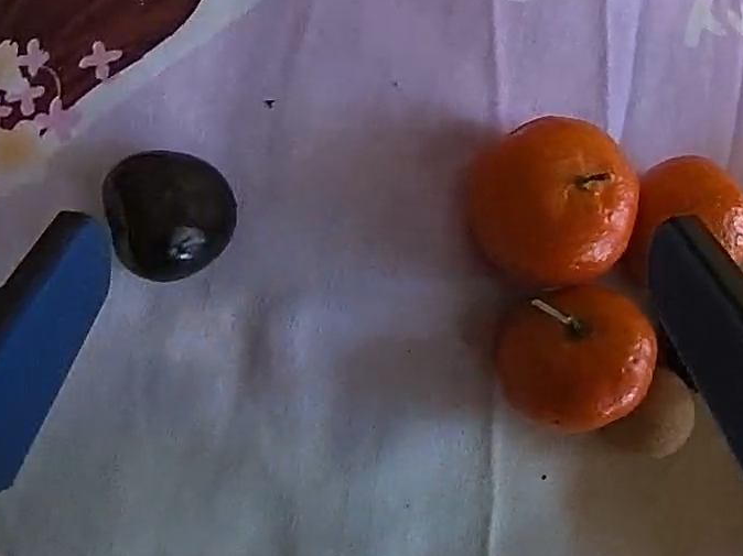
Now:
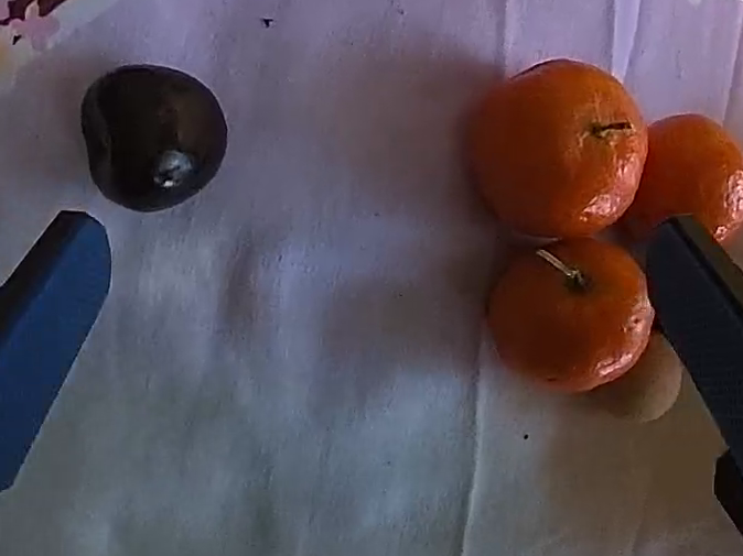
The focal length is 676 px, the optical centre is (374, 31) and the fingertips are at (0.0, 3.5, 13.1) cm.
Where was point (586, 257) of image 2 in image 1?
[582, 303]
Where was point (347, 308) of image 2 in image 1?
[360, 364]
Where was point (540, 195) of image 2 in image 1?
[534, 248]
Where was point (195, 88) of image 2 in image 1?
[203, 168]
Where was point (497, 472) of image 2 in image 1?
[517, 512]
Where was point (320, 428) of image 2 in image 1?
[339, 474]
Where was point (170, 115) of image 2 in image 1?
[179, 193]
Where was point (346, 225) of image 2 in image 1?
[355, 286]
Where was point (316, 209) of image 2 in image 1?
[327, 273]
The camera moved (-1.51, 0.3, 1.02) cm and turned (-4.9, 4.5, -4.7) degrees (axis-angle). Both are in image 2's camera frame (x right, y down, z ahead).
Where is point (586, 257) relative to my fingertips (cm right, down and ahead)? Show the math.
Same point in image 1: (582, 303)
Lens distortion: noticeable, but triangulation still works here
With the camera's turn undone = (582, 303) rotated by (4.9, -4.5, 4.7) degrees = (500, 247)
Shift in x = 500 - 586 = -86 px
Pixels from centre = 500 - 374 = 126 px
Depth = (focal length × move right - pixels from centre × move ahead) / shift = (676 × (-1.51) - 126 × 1.02) / (-86) = (-1020.76 - 128.52) / (-86) = -1149.28 / (-86) = 13.4 cm
Right of the camera ≈ 4.5 cm
Down from the camera ≈ 4.8 cm
Offset = (right, down, depth) - fingertips = (4.5, 4.8, 13.4) - (0.0, 3.5, 13.1) = (4.5, 1.3, 0.3) cm
Is that point where the fingertips would close? maybe
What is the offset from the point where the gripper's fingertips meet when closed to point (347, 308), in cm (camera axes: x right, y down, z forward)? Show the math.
Same point in image 1: (360, 364)
Lens distortion: noticeable, but triangulation still works here
With the camera's turn undone = (360, 364) rotated by (4.9, -4.5, 4.7) degrees = (284, 292)
Shift in x = 284 - 347 = -63 px
Pixels from centre = 284 - 374 = -90 px
Depth = (focal length × move right - pixels from centre × move ahead) / shift = (676 × (-1.51) - (-90) × 1.02) / (-63) = (-1020.76 - (-91.8)) / (-63) = -928.96 / (-63) = 14.7 cm
Right of the camera ≈ -0.6 cm
Down from the camera ≈ 6.4 cm
Offset = (right, down, depth) - fingertips = (-0.6, 6.4, 14.7) - (0.0, 3.5, 13.1) = (-0.6, 2.9, 1.6) cm
Is that point where the fingertips would close? no
